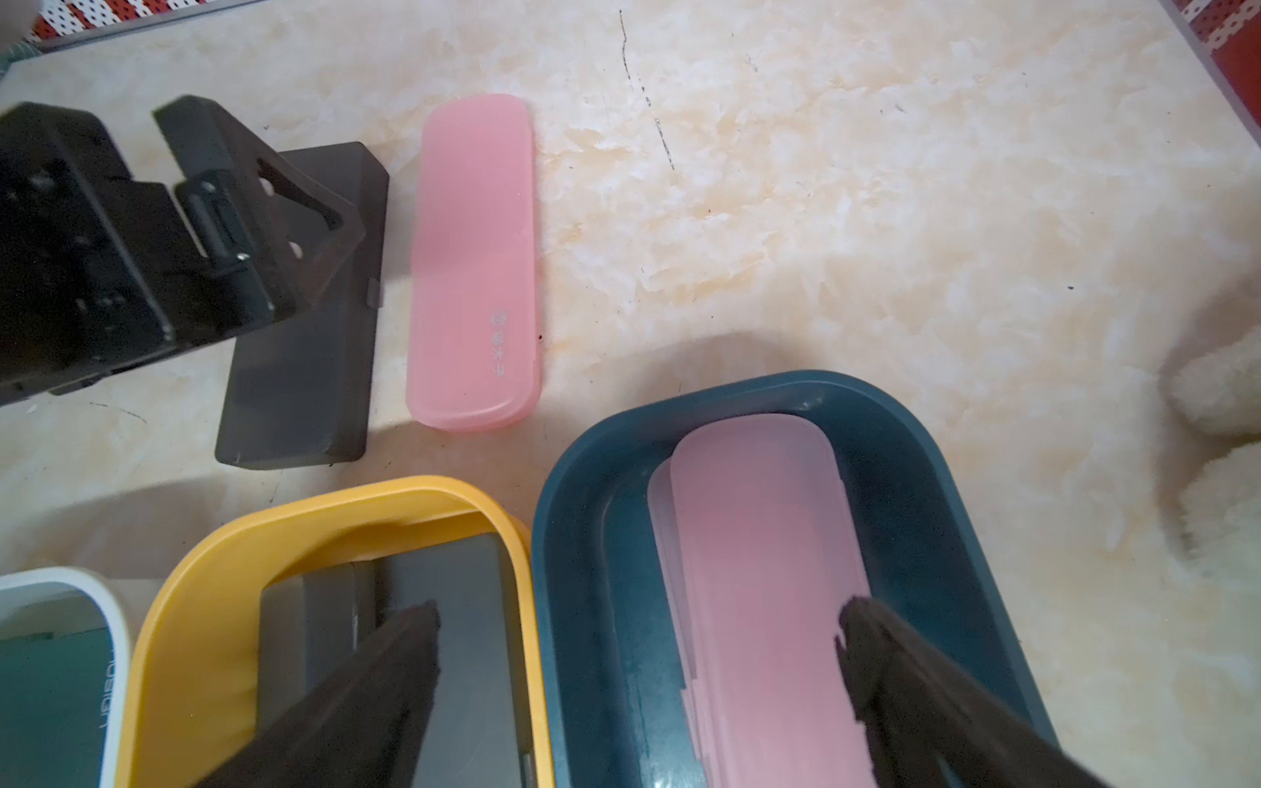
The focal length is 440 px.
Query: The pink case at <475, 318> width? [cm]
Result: Something like 8.1 centimeters.
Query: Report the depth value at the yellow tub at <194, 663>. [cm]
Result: Somewhere near 19.3 centimeters.
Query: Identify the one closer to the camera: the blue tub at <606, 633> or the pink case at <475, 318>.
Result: It's the blue tub.
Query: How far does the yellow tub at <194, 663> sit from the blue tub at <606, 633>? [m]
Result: The distance is about 0.181 meters.
